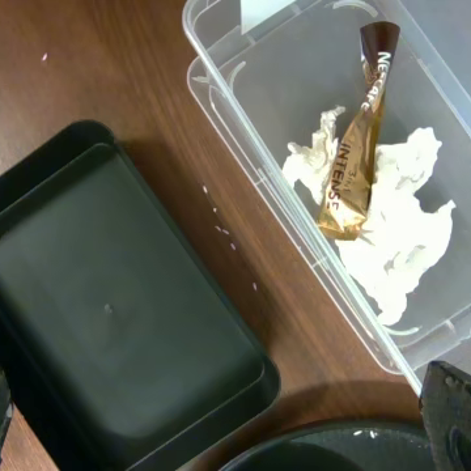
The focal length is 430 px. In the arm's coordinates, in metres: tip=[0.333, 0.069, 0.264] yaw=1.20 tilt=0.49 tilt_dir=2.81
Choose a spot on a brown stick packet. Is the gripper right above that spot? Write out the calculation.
Brown stick packet: at (344, 209)
Going straight down, the gripper lands at: (224, 286)
Gap right in the image ≈ 0.094 m
Gap up in the image ≈ 0.064 m
Image right, in the arm's axes = (cos(yaw), sin(yaw)) = (cos(1.20), sin(1.20)) = (0.362, 0.932)
Image up, in the arm's axes = (-sin(yaw), cos(yaw)) = (-0.932, 0.362)
Move = gap right × image right + gap up × image up = 0.094 × (0.362, 0.932) + 0.064 × (-0.932, 0.362) = (-0.026, 0.111) m
New position = tip + move = (0.333, 0.069) + (-0.026, 0.111) = (0.307, 0.180) m
Length of the move = √((-0.026)² + 0.111²) = 0.114 m
Lined up (within 0.02 m)? 0.114 ≥ 0.02, so no
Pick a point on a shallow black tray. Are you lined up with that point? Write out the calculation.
Shallow black tray: at (92, 308)
Going straight down, the gripper lands at: (224, 286)
Gap right in the image ≈ -0.115 m
Gap up in the image ≈ -0.020 m
Image right, in the arm's axes = (cos(yaw), sin(yaw)) = (cos(1.20), sin(1.20)) = (0.362, 0.932)
Image up, in the arm's axes = (-sin(yaw), cos(yaw)) = (-0.932, 0.362)
Move = gap right × image right + gap up × image up = -0.115 × (0.362, 0.932) + (-0.020) × (-0.932, 0.362) = (-0.023, -0.114) m
New position = tip + move = (0.333, 0.069) + (-0.023, -0.114) = (0.310, -0.045) m
Length of the move = √((-0.023)² + (-0.114)²) = 0.116 m
Lined up (within 0.02 m)? 0.116 ≥ 0.02, so no
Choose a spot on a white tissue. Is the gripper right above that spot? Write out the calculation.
White tissue: at (399, 247)
Going straight down, the gripper lands at: (224, 286)
Gap right in the image ≈ 0.141 m
Gap up in the image ≈ 0.035 m
Image right, in the arm's axes = (cos(yaw), sin(yaw)) = (cos(1.20), sin(1.20)) = (0.362, 0.932)
Image up, in the arm's axes = (-sin(yaw), cos(yaw)) = (-0.932, 0.362)
Move = gap right × image right + gap up × image up = 0.141 × (0.362, 0.932) + 0.035 × (-0.932, 0.362) = (0.018, 0.144) m
New position = tip + move = (0.333, 0.069) + (0.018, 0.144) = (0.351, 0.213) m
Length of the move = √(0.018² + 0.144²) = 0.145 m
Lined up (within 0.02 m)? 0.145 ≥ 0.02, so no
